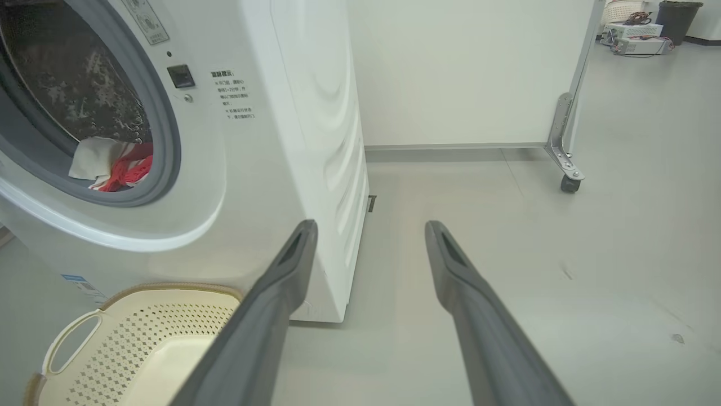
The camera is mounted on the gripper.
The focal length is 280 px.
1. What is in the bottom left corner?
A cream-colored perforated basket.
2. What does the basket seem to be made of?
It seems to be made of plastic.
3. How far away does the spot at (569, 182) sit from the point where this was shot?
It's 29.9 in away.
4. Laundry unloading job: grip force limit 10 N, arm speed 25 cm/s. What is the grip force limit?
10 N
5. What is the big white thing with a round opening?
It is a front-loading washing machine.
